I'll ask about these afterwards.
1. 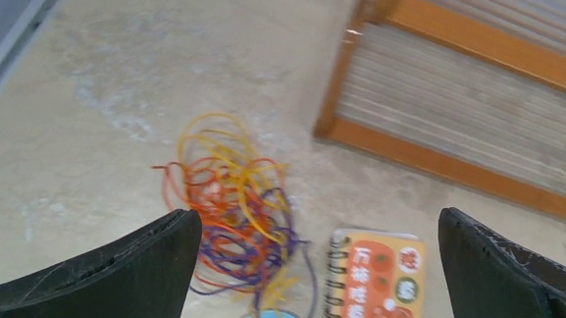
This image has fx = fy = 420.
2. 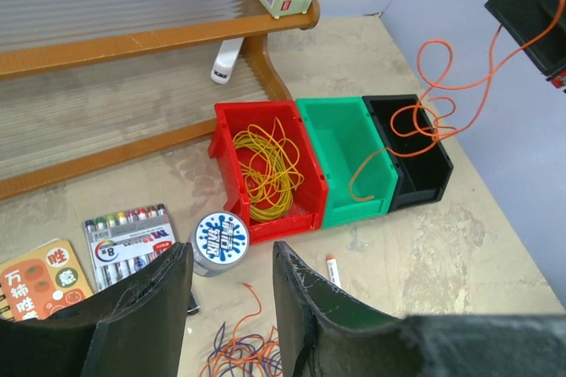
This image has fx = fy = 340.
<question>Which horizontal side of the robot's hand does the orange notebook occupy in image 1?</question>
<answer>right</answer>
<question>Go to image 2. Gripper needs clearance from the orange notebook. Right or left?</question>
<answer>right</answer>
